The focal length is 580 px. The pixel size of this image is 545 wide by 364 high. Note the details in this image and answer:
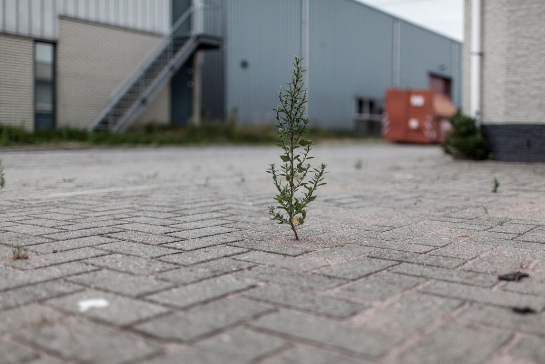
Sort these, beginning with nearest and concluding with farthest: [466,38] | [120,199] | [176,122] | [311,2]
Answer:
[120,199]
[311,2]
[466,38]
[176,122]

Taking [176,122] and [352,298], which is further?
[176,122]

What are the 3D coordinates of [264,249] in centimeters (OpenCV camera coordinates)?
(-4, 35, 296)

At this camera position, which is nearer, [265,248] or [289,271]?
[289,271]

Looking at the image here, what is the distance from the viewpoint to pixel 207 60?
20.4m

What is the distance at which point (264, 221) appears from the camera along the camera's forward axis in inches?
153

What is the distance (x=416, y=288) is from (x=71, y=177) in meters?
5.82

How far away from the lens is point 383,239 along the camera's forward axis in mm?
3280

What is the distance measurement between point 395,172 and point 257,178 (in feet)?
7.13

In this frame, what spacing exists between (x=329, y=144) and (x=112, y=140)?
26.3ft

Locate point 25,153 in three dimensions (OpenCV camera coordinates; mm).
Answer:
(-4704, -544, 11033)

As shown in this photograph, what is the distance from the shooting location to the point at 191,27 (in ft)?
61.2

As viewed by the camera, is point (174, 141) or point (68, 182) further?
point (174, 141)

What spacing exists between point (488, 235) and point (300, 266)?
1416 mm

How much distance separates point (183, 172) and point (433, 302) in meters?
6.45

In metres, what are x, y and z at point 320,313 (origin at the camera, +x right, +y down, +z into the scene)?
(0.16, 0.45, 1.98)

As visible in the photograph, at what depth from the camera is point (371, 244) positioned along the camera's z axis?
311 cm

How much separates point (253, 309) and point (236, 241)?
1177mm

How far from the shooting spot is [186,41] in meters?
18.0

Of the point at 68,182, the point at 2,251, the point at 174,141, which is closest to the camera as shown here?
the point at 2,251

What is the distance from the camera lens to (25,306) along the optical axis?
204 cm

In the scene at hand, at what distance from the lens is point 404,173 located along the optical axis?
26.3ft

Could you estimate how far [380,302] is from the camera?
2.10 m
